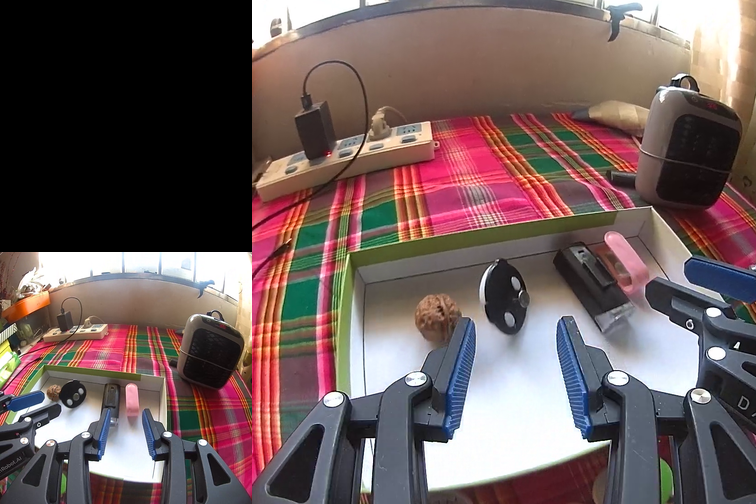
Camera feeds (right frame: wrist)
Of the wrinkled walnut located at (435, 314) and the spot at pixel (613, 85), the more distant from the viewpoint is the spot at pixel (613, 85).
The spot at pixel (525, 413) is at a depth of 14 cm.
The range from the camera to the spot at pixel (321, 65) is 31 cm.
By my estimate, the spot at pixel (389, 337) is 16 cm from the camera.
From the lens, the spot at pixel (605, 107) is about 42 cm away.
Of the spot at pixel (588, 146) and the spot at pixel (648, 144), the one in front from the camera's view is the spot at pixel (648, 144).
